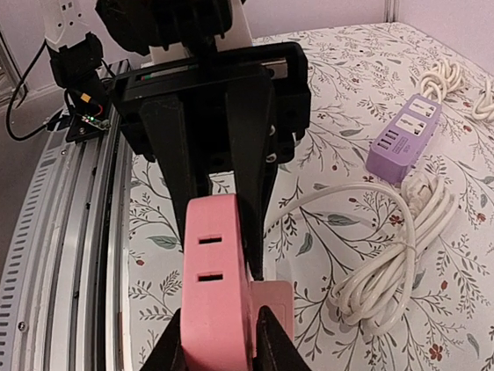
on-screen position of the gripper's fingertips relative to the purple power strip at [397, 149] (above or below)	Below.
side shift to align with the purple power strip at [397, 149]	Right 19.5 centimetres.
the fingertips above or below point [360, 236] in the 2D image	Below.
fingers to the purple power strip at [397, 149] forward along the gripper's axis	20.3 centimetres.
